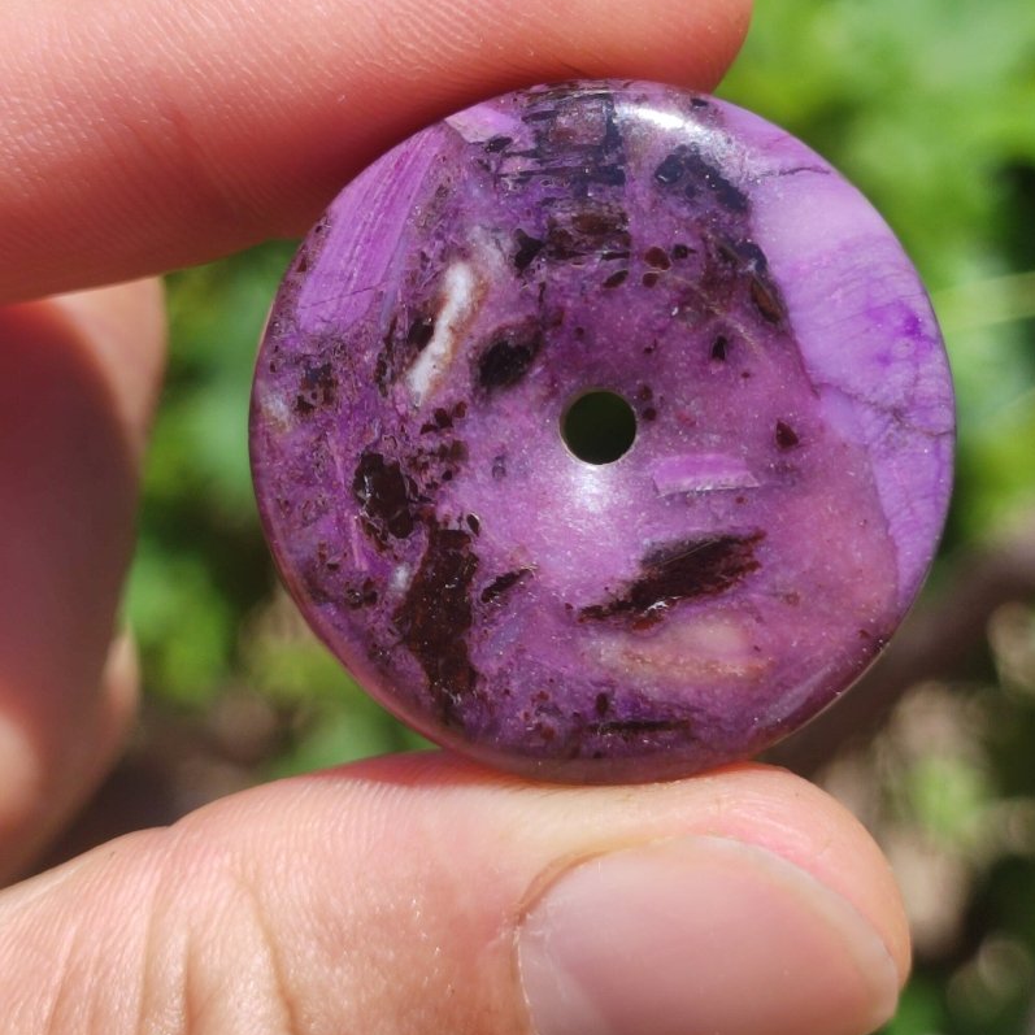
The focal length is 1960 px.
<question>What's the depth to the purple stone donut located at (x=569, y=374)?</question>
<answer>8.7 cm</answer>
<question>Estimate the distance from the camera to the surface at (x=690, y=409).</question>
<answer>8.6 cm</answer>
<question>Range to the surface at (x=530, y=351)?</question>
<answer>8.7 cm</answer>
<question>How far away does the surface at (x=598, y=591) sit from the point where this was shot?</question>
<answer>8.4 cm</answer>
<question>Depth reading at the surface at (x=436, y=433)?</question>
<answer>8.6 cm</answer>
